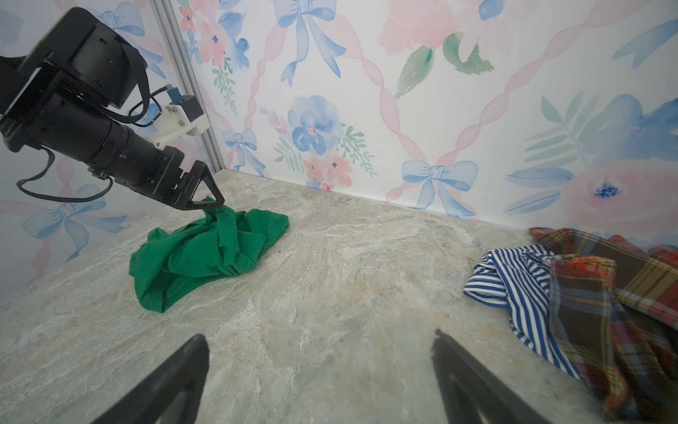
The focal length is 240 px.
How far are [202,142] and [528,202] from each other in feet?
2.836

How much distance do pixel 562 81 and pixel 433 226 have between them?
278 mm

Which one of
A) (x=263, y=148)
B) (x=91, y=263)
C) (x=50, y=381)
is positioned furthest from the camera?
(x=263, y=148)

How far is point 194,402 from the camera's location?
0.274ft

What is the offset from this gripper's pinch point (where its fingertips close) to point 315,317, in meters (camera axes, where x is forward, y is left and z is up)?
(0.258, 0.010, -0.097)

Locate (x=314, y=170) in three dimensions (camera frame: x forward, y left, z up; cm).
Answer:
(65.3, 2.5, 10.3)

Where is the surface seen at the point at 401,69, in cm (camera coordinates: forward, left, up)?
(43.9, -14.6, 24.6)

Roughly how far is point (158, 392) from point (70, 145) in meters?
0.294

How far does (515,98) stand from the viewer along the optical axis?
38.3cm

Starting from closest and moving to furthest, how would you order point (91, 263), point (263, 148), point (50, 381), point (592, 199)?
point (50, 381) → point (592, 199) → point (91, 263) → point (263, 148)

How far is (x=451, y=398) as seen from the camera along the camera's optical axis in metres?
0.082

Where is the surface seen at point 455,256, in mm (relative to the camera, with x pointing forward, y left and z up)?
(415, -233, -75)

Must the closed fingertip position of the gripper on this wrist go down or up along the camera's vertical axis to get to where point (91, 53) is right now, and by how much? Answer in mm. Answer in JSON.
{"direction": "up", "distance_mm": 194}

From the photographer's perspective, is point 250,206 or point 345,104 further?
point 250,206

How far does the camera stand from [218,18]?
22.22 inches

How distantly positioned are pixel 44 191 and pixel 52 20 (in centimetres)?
31.6

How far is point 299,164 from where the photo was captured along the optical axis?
66.9 cm

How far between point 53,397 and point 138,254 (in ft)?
0.628

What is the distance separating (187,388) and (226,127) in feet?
2.493

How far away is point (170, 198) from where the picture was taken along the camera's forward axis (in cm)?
30.6

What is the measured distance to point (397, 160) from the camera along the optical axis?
529mm

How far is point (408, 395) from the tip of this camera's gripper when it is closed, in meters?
0.246

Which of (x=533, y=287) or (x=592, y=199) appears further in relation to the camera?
(x=592, y=199)

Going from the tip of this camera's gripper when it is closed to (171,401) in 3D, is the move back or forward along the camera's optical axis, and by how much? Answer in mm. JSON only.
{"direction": "back", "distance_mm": 22}

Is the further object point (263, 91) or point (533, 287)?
point (263, 91)

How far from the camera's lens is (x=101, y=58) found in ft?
0.769

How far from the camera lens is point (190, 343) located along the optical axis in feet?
0.279
